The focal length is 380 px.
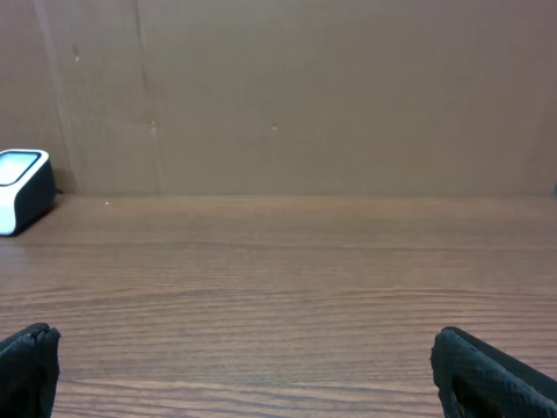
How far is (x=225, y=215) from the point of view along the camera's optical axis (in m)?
0.569

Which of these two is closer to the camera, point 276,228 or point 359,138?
point 276,228

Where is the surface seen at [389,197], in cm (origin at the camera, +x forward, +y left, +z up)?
(64.0, -18.3, 1.8)

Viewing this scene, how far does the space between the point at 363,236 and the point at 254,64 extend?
29.3 centimetres

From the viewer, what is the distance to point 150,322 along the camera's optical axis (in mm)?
357

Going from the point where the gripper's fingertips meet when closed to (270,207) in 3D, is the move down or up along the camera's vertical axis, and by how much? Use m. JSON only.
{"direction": "up", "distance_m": 0.037}

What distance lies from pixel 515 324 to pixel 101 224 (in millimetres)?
519

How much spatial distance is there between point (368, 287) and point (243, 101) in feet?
1.091

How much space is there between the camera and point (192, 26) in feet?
1.725

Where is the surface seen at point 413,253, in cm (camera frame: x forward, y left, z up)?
(48.2, -16.8, -5.6)

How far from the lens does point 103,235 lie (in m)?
0.506

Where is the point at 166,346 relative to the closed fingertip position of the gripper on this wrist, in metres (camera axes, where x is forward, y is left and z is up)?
(0.236, 0.094, -0.088)

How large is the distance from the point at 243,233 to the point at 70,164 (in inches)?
13.12

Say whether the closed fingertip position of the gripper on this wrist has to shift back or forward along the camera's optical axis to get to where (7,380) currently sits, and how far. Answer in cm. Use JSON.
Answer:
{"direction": "back", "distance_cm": 2.4}

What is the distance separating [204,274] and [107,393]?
16.8 centimetres

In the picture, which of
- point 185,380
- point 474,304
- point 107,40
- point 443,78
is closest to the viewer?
point 185,380

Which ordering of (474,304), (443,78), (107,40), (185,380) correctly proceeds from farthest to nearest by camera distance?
(443,78)
(107,40)
(474,304)
(185,380)

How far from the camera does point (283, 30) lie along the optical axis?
53.4cm

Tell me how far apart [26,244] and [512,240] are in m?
0.649

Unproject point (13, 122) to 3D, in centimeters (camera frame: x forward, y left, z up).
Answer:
(57.7, 42.9, 14.0)

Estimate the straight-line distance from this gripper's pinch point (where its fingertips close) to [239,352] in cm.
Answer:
25.2

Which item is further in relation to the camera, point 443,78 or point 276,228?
point 443,78

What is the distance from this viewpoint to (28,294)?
1.274 ft

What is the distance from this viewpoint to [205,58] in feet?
1.791

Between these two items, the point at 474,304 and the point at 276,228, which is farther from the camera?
the point at 276,228

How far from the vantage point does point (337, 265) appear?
1.495 feet

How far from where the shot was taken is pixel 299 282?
42.2cm
